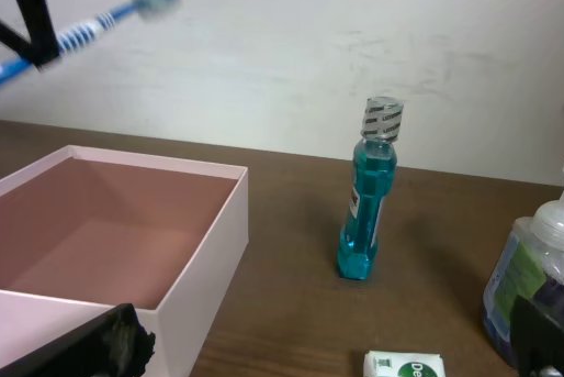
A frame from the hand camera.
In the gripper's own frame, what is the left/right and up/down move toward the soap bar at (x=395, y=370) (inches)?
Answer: 2.3 inches to the right / 5.5 inches down
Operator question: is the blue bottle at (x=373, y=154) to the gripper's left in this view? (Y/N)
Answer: N
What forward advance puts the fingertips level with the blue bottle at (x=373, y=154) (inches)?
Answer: about 8.4 inches
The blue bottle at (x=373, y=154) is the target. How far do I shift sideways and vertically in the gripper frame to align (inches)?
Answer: 2.0 inches to the right / 1.0 inches down
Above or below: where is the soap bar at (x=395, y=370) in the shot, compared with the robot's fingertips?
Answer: below
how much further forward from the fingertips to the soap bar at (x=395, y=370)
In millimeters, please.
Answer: about 98 millimeters
